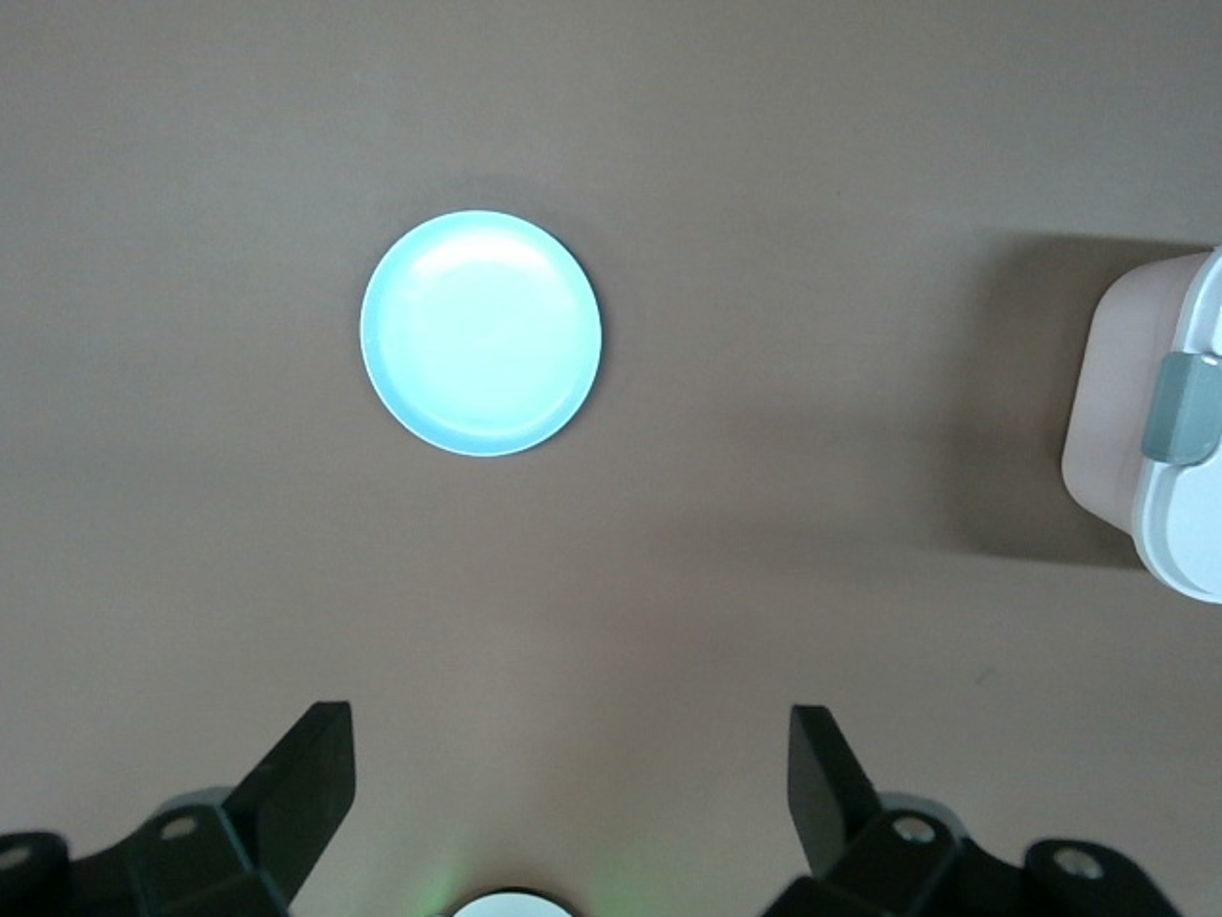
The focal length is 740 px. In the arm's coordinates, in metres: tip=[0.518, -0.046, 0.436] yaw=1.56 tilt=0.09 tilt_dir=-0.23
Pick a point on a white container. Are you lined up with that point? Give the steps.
White container: pixel (1142, 457)
Where the gripper would land: (615, 445)
Gap right in the image ≈ 0.328 m
Gap up in the image ≈ 0.009 m
Image right, in the arm's axes = (cos(yaw), sin(yaw)) = (cos(1.56), sin(1.56)) = (0.011, 1.000)
Image up, in the arm's axes = (-sin(yaw), cos(yaw)) = (-1.000, 0.011)
Move = gap right × image right + gap up × image up = 0.328 × (0.011, 1.000) + 0.009 × (-1.000, 0.011) = (-0.005, 0.328) m
Goal = tip + move = (0.518, -0.046) + (-0.005, 0.328) = (0.513, 0.282) m
Length of the move = √((-0.005)² + 0.328²) = 0.328 m
Lined up (within 0.02 m)? 0.328 ≥ 0.02, so no
